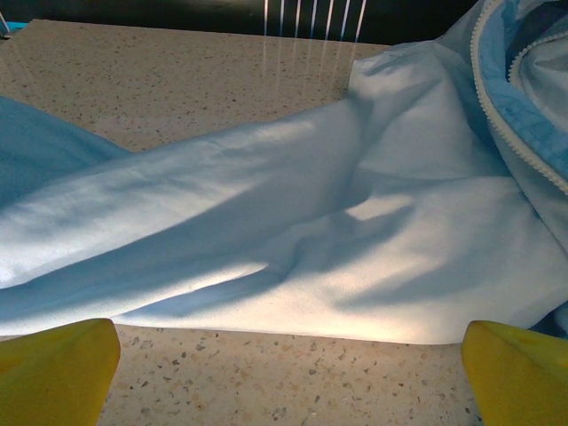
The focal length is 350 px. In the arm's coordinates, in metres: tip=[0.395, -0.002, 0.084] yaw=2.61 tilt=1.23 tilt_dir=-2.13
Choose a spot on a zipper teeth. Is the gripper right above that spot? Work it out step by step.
Zipper teeth: at (503, 129)
Spot straight below the gripper: (273, 408)
Error right in the picture ≈ 0.127 m
Error up in the picture ≈ 0.137 m
Picture right, in the arm's axes = (cos(yaw), sin(yaw)) = (cos(2.61), sin(2.61)) = (-0.862, 0.507)
Picture up, in the arm's axes = (-sin(yaw), cos(yaw)) = (-0.507, -0.862)
Move = error right · picture right + error up · picture up = 0.127 · (-0.862, 0.507) + 0.137 · (-0.507, -0.862) = (-0.179, -0.054) m
Goal = tip + move = (0.395, -0.002) + (-0.179, -0.054) = (0.216, -0.056) m
Length of the move = √((-0.179)² + (-0.054)²) = 0.187 m
Lined up (within 0.02 m)? 0.187 ≥ 0.02, so no
